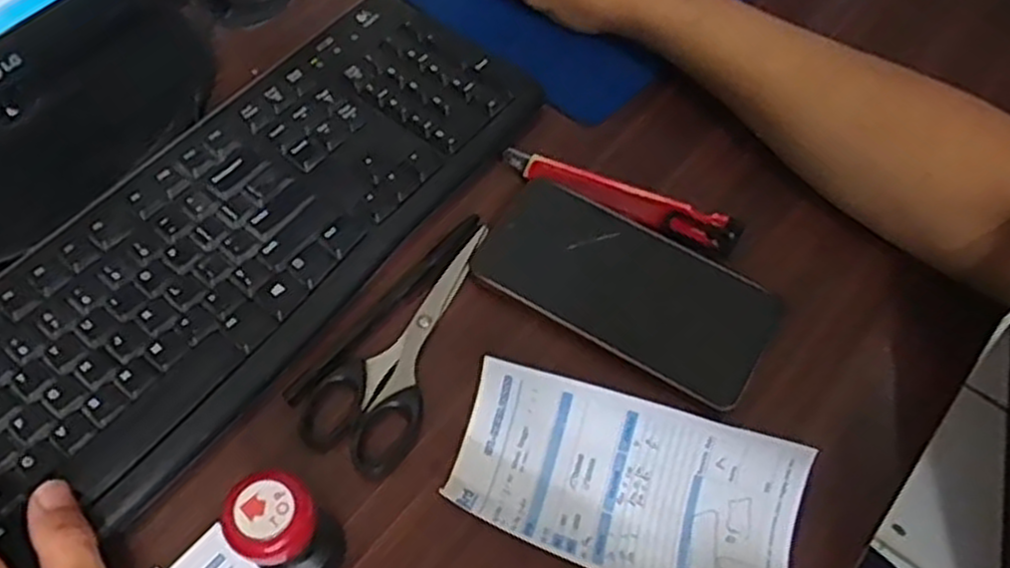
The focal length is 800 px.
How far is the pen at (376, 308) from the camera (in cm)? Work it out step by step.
Opposite edges: (286, 402), (478, 216)
True size across the view: about 14.7 cm
Size in the image = sqrt((478 - 286)^2 + (402 - 216)^2) = 267 px
Depth = focal length * true size / size in the image = 800 * 14.7 / 267 = 44.0 cm
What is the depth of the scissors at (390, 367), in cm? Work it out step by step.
Opposite edges: (487, 231), (301, 418)
True size across the view: about 14.1 cm
Size in the image = sqrt((487 - 301)^2 + (418 - 231)^2) = 264 px
Depth = focal length * true size / size in the image = 800 * 14.1 / 264 = 42.7 cm
